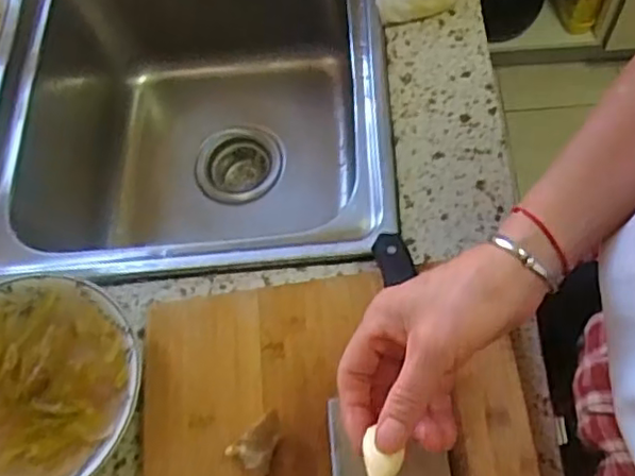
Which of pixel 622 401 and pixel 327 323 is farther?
pixel 327 323

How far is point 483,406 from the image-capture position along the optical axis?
0.515 metres

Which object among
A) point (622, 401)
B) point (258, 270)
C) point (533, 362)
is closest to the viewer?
point (622, 401)

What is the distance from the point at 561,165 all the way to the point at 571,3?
1.088 meters

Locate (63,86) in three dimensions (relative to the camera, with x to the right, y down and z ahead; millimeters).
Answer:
(-326, -202, 903)

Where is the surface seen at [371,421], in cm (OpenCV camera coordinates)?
(3.3, 10.1, 38.5)

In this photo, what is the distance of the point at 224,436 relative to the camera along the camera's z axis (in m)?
0.540

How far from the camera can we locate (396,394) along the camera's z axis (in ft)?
1.185

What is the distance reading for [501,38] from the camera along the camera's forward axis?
4.855 feet

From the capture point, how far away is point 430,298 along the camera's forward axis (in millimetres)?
358

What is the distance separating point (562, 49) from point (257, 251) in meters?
1.129

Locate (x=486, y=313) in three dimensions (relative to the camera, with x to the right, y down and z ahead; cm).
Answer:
(8.9, 3.9, 34.2)

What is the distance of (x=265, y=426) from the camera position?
20.47 inches

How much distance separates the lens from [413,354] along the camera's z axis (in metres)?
0.355

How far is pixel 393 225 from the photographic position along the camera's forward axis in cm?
58.0

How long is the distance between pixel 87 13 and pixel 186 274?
0.397m

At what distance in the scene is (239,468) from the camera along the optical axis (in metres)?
0.529

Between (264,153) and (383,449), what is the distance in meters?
0.594

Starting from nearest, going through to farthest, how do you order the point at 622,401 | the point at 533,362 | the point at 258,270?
the point at 622,401 → the point at 533,362 → the point at 258,270

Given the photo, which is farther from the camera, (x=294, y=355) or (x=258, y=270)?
(x=258, y=270)

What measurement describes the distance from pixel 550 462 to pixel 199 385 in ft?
0.920

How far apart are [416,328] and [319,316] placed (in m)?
0.207
